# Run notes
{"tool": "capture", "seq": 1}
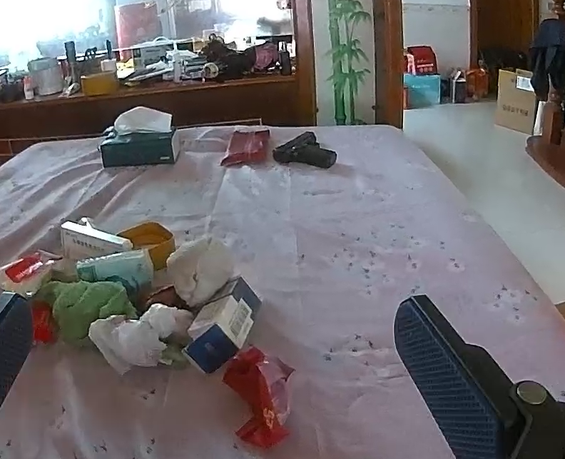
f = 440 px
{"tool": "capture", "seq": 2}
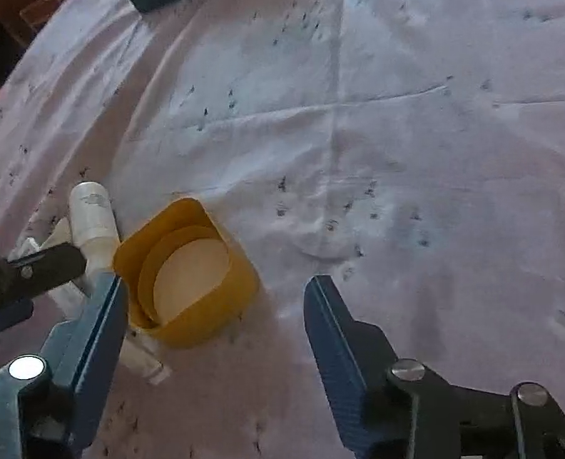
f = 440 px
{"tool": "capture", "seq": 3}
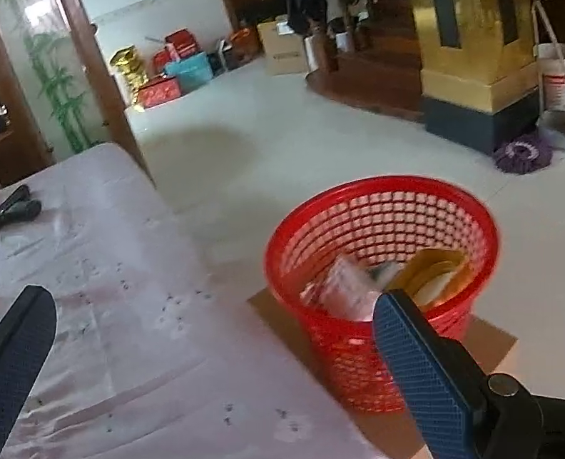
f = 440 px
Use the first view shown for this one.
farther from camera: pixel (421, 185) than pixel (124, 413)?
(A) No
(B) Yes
B
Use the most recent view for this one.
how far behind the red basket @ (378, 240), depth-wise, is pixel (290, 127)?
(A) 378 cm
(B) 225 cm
B
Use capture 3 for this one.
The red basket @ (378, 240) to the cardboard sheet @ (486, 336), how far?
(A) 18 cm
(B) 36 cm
A
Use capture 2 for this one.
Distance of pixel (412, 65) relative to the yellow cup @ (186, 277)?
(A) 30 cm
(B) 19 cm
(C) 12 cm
B
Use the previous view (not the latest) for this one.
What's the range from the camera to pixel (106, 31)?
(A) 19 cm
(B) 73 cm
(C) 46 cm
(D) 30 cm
C
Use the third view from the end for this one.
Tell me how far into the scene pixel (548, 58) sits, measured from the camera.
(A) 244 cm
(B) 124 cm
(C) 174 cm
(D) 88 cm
A
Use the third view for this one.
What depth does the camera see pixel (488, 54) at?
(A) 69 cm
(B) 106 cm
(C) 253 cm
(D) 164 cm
D
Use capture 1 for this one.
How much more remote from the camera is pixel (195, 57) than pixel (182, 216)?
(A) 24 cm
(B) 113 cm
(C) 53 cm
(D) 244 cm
C
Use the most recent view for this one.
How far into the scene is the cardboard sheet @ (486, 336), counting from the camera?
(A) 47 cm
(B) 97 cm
A
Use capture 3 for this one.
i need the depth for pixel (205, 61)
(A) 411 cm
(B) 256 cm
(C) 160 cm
A
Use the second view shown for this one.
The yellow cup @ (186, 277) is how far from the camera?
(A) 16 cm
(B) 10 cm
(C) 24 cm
C
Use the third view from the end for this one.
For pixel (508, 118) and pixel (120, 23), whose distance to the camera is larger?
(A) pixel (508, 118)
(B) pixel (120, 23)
A
